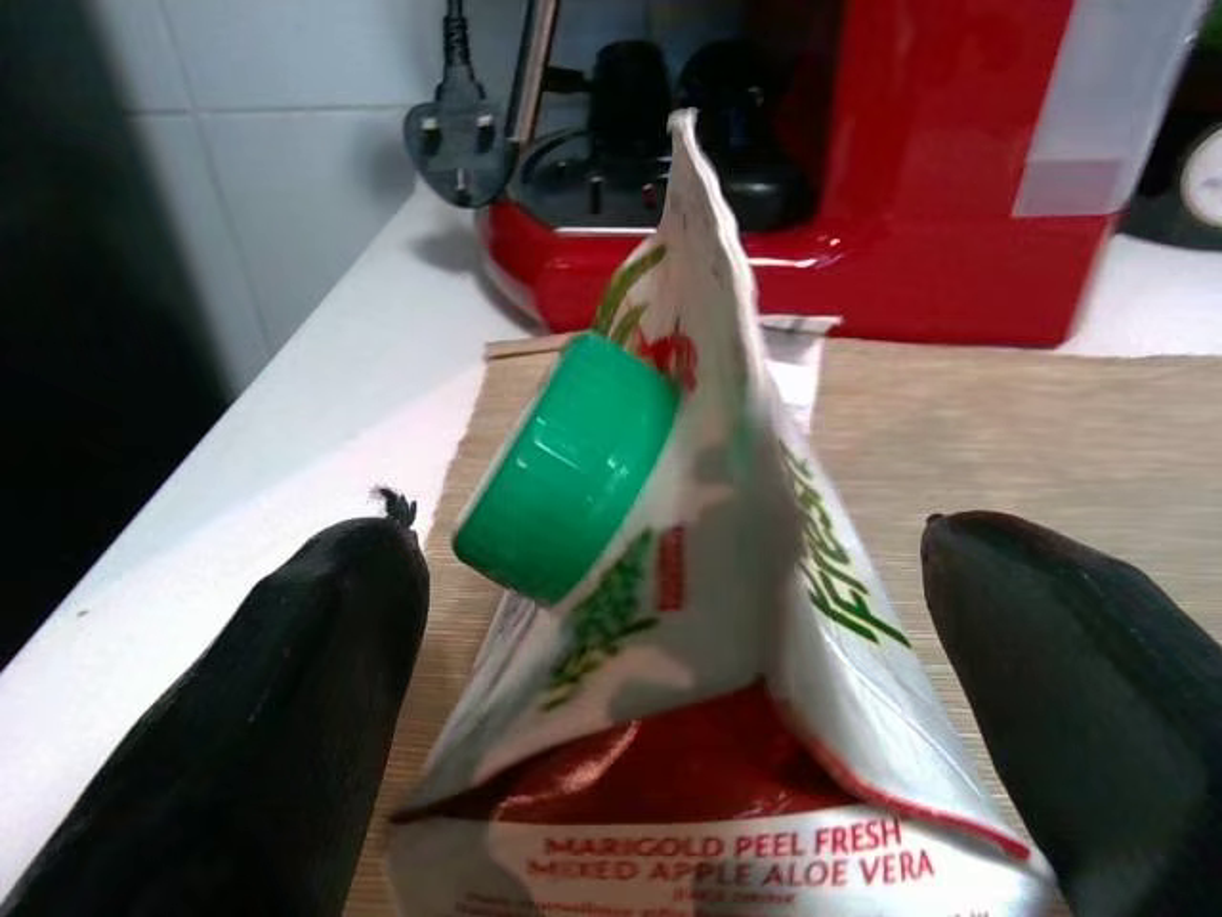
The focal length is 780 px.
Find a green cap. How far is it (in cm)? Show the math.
Position in the image: (562, 488)
Edge pixels: (502, 583), (639, 360)
Size in the image = √((639 - 502)² + (583 - 360)²) = 262 px
Real size ≈ 3.3 cm
Distance = focal length · real size / size in the image = 780 · 3.3 / 262 = 9.8 cm
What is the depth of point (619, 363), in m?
0.096
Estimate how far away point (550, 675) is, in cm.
8.9
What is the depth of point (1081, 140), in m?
0.249
